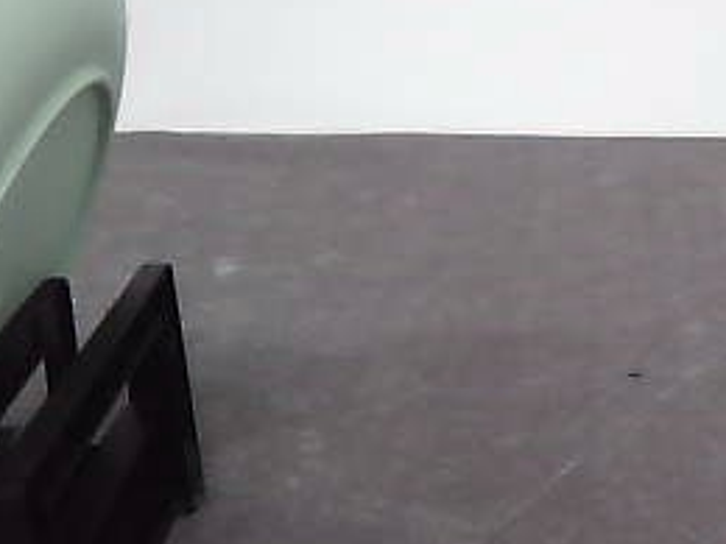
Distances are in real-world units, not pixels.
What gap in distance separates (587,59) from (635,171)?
0.082m

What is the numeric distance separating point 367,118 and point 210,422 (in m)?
0.328

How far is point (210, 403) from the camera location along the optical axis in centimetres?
46.3

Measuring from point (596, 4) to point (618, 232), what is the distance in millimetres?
171

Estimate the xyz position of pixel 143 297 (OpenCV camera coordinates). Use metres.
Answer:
(-0.059, 0.007, 0.361)

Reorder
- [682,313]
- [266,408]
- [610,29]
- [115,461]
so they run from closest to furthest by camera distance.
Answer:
[115,461] < [266,408] < [682,313] < [610,29]

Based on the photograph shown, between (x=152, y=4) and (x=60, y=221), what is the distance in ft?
1.328

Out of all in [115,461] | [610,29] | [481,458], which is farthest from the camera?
[610,29]

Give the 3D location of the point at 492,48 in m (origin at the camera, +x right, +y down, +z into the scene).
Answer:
(0.073, -0.126, 0.715)

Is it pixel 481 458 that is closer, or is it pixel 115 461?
pixel 115 461

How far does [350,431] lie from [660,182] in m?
0.284

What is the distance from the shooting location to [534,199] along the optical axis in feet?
2.085

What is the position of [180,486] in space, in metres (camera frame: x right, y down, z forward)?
(-0.055, 0.065, 0.396)

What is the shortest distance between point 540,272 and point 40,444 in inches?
11.88

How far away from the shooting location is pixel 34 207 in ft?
1.044

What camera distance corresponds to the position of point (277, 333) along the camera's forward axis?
0.510 meters

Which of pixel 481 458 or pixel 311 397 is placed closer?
pixel 481 458

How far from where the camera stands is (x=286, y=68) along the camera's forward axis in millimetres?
736

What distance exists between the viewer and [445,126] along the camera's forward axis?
73.7 centimetres

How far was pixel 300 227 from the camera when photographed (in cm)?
61.2

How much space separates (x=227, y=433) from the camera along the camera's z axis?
443 mm

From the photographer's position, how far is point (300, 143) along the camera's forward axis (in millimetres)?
728
